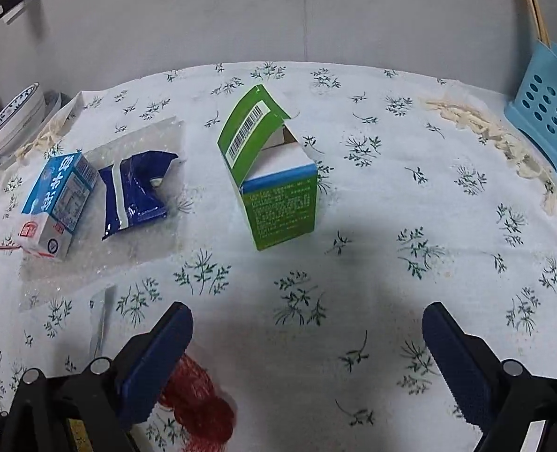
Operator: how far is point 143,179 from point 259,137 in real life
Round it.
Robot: That's roughly 6 in.
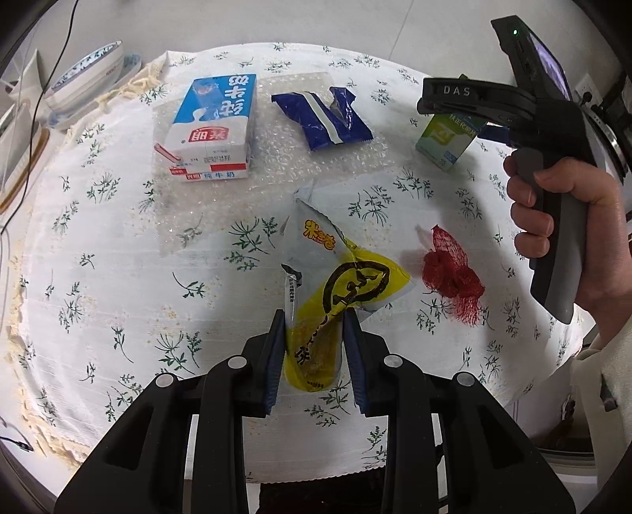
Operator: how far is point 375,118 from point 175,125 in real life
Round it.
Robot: That's roughly 9 in.
